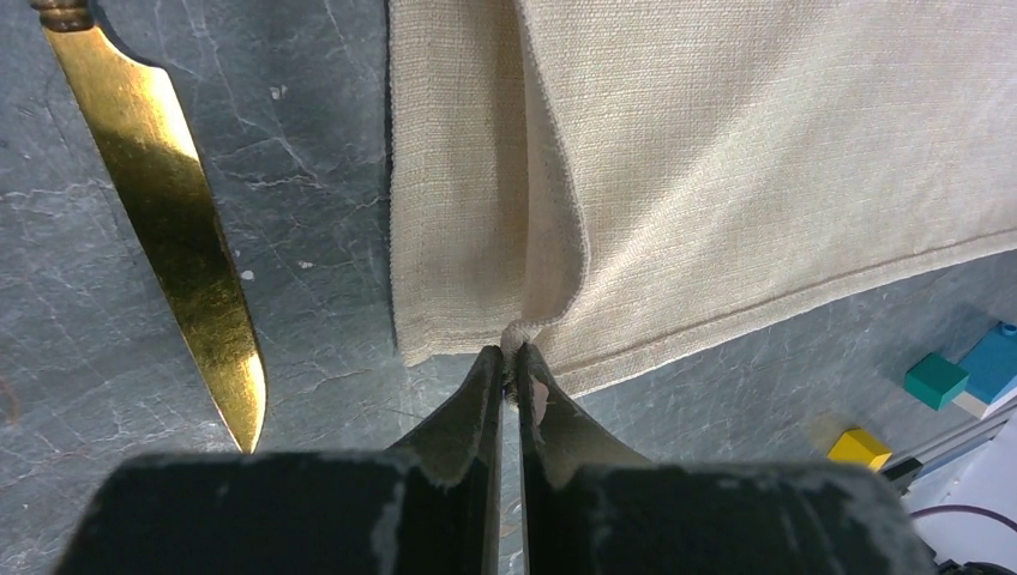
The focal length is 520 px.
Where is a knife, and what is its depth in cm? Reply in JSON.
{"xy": [121, 89], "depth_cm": 9.6}
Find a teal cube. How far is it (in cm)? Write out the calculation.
Location: (937, 377)
Endpoints: (922, 401), (948, 361)
Span in pixels = sqrt((948 - 922)^2 + (401 - 361)^2) = 48 px
Real span: about 3.3 cm
Distance = focal length * real span / span in pixels = 520 * 3.3 / 48 = 35.8 cm
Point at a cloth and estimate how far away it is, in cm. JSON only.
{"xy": [686, 167], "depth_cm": 16.5}
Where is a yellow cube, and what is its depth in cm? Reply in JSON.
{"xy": [859, 448], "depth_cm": 37.2}
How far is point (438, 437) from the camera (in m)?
0.081
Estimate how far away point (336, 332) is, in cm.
14.7
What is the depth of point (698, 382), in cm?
24.9
